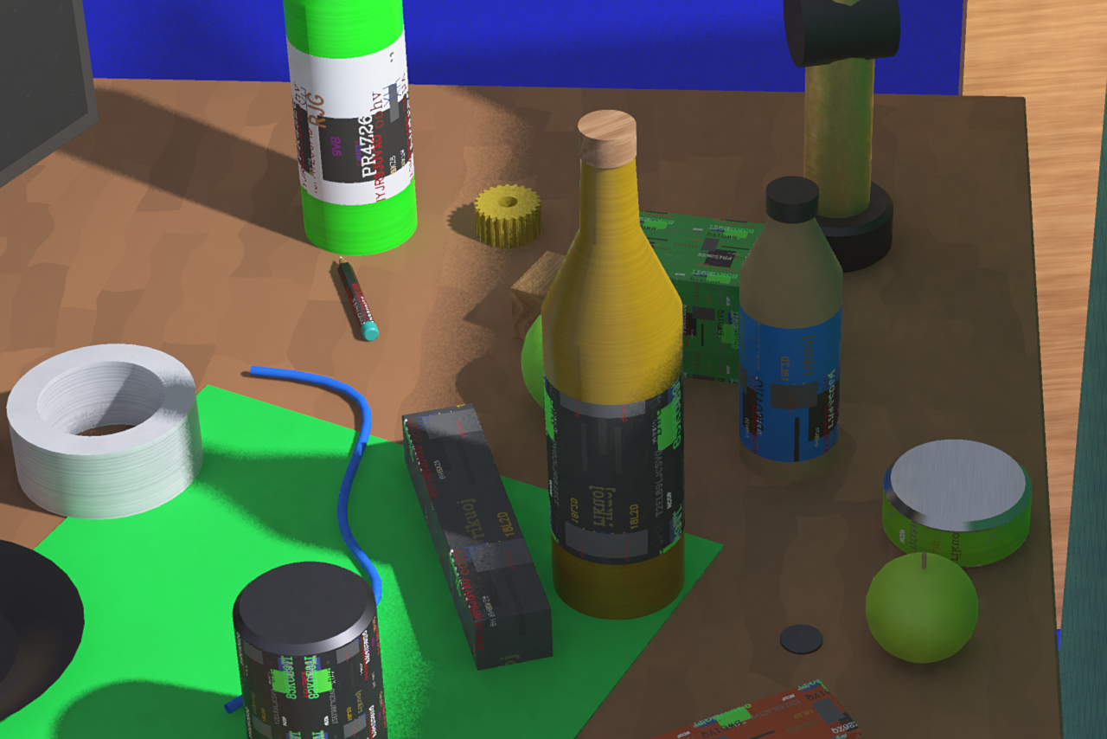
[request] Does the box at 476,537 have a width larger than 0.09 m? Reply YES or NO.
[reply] NO.
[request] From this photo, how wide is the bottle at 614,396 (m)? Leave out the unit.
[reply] 0.07
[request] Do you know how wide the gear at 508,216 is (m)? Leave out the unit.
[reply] 0.04
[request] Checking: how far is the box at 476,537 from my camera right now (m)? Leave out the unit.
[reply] 1.72
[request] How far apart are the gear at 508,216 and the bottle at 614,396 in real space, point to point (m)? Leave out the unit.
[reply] 0.41
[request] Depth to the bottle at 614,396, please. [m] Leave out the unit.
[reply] 1.62
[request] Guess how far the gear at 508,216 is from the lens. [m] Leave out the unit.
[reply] 2.02
